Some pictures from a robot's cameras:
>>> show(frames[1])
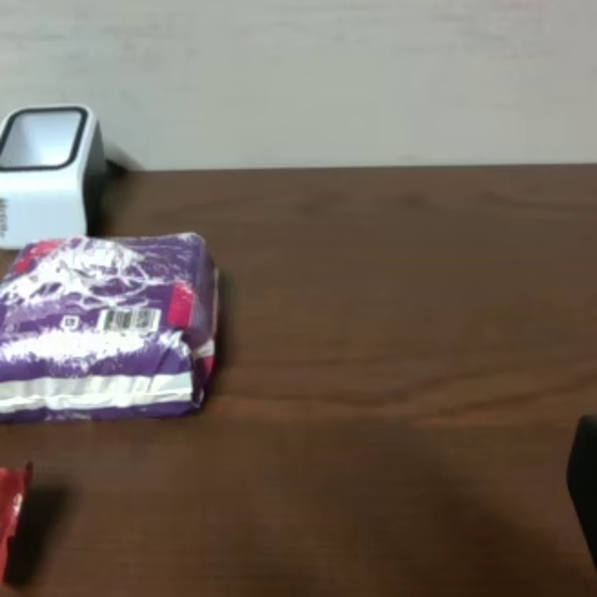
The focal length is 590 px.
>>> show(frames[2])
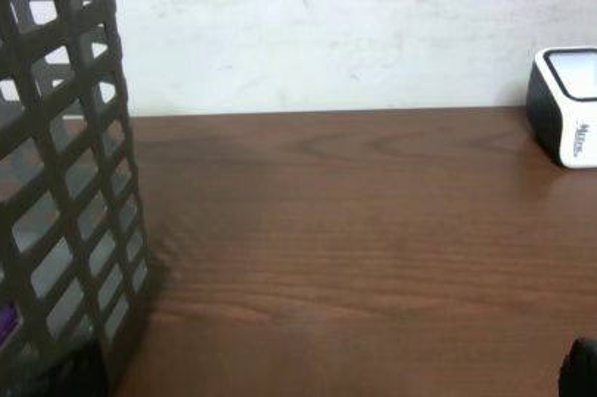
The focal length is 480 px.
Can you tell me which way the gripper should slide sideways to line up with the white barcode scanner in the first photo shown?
left
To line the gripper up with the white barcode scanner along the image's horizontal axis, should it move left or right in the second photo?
right
